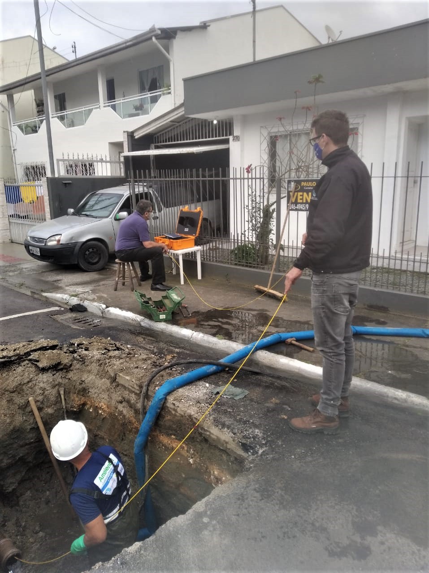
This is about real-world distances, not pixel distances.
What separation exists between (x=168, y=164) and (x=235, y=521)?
44.4 feet

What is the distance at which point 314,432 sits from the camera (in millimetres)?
3213

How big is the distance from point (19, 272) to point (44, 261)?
70 cm

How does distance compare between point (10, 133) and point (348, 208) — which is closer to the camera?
point (348, 208)

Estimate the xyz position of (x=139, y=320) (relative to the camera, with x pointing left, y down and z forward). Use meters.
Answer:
(1.10, 0.50, 6.32)

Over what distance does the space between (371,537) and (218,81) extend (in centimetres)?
940

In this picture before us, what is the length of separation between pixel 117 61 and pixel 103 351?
16.3m

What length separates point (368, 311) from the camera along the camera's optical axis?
6.22 meters

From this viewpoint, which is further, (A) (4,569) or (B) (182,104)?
(B) (182,104)

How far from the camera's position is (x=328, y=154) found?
3105 millimetres

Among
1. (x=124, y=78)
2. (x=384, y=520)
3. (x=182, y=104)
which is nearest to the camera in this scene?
(x=384, y=520)

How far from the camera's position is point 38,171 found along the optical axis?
21891 mm

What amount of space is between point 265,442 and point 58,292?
6.12 m

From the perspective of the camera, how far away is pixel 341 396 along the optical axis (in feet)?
11.4

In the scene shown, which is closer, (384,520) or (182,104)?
(384,520)

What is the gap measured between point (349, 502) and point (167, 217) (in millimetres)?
7956

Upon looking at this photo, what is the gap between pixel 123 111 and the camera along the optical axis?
16.3 m

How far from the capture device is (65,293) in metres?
8.02

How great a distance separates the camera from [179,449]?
3.70 metres

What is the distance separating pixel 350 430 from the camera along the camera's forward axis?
324 cm

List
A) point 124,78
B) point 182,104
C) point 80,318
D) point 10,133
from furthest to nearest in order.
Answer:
point 10,133, point 124,78, point 182,104, point 80,318

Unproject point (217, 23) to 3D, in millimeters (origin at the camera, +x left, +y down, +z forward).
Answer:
(-114, -9557, 15602)

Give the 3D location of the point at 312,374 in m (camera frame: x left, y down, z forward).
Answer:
(-0.98, 0.88, 4.30)
